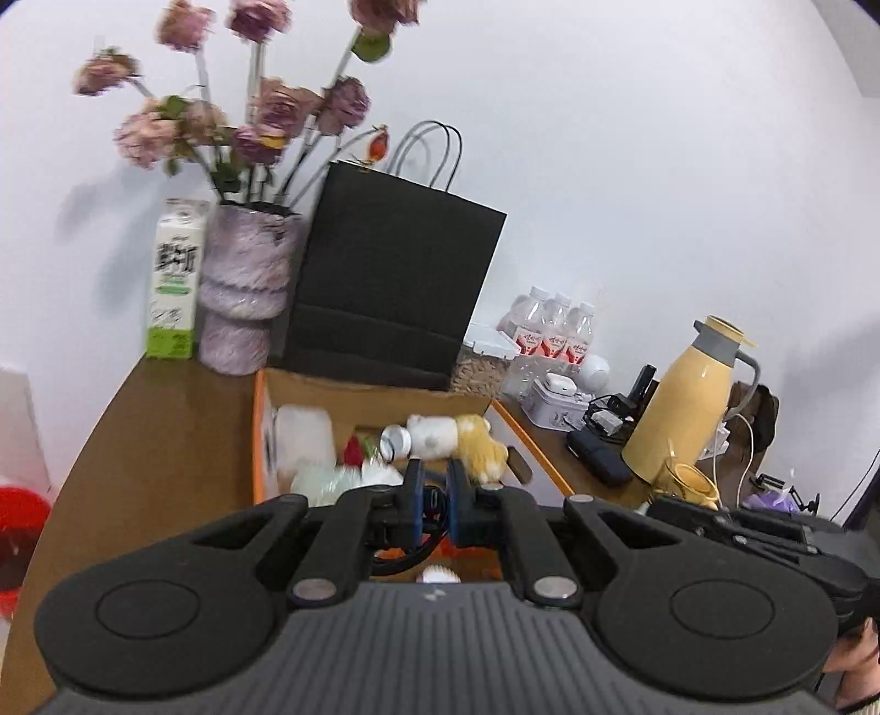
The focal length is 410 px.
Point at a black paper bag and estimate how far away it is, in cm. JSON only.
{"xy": [396, 286], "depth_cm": 56.0}
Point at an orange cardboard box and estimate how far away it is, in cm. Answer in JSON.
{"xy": [262, 440], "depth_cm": 34.7}
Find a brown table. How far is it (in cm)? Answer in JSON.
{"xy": [165, 429], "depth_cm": 39.1}
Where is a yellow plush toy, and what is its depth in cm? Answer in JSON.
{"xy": [484, 446], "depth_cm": 50.2}
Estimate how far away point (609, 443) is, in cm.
75.4
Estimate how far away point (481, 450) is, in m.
0.497
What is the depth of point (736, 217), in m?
0.795
